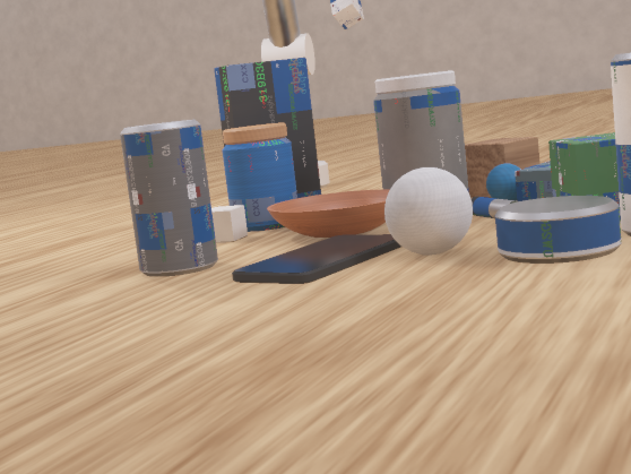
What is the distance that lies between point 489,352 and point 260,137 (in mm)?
539

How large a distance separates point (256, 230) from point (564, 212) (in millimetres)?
401

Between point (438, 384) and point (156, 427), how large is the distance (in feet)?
0.411

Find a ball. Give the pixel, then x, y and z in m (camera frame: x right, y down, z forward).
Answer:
(502,182), at (0.184, -0.053, 0.960)

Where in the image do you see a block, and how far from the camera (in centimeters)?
[230,223], 93.0 centimeters

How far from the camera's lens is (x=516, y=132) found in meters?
1.985

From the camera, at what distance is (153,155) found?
2.514 ft

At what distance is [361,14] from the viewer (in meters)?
1.713

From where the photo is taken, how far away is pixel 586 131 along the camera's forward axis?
5.897ft

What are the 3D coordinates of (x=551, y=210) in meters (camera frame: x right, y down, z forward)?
(0.160, -0.018, 0.666)

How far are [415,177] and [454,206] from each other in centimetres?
3.7

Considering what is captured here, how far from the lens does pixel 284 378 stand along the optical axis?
46.8 centimetres

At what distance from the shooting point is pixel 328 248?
0.783 metres

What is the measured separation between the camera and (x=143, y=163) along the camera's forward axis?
0.770 m

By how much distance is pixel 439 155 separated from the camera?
0.947 m

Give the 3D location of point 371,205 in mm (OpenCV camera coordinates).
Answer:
(49, -28, 856)
